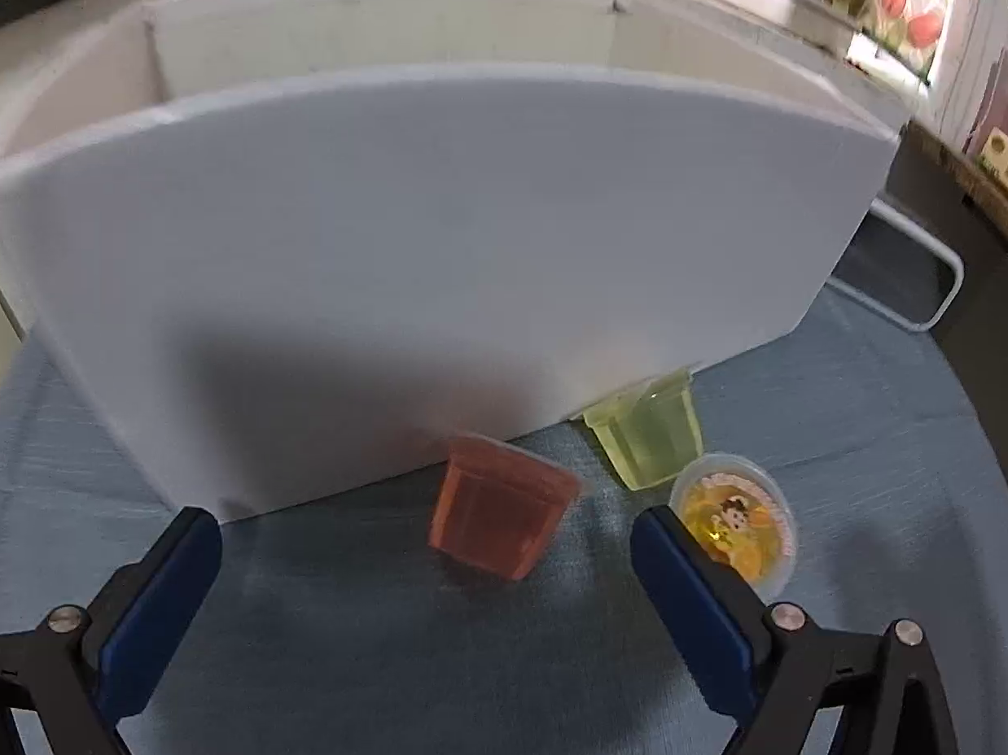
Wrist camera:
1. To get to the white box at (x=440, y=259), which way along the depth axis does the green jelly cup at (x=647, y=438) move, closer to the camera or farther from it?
closer
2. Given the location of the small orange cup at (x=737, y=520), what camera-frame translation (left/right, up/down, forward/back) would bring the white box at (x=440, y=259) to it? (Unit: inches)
right 3.3 inches, down 2.4 inches, forward 1.0 inches
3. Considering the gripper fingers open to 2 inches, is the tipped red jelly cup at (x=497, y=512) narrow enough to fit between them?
yes
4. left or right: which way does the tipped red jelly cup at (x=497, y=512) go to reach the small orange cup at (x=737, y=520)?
right
